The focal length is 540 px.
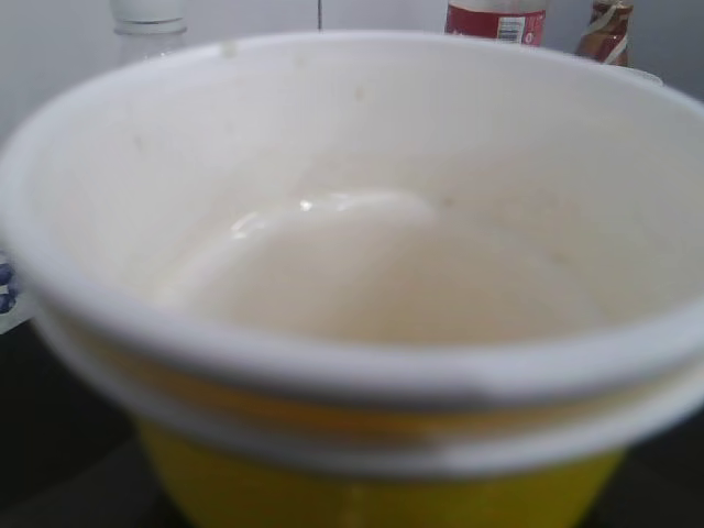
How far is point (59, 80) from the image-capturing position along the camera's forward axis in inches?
14.53

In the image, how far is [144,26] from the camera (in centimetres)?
24.3

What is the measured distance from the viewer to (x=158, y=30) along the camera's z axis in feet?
0.800

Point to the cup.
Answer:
[363,286]

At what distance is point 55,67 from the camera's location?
364 millimetres

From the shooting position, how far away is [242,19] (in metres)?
0.462

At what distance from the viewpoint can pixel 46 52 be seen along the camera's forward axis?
35.7 cm

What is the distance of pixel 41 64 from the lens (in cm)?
35.7

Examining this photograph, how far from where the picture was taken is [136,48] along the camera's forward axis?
249 mm
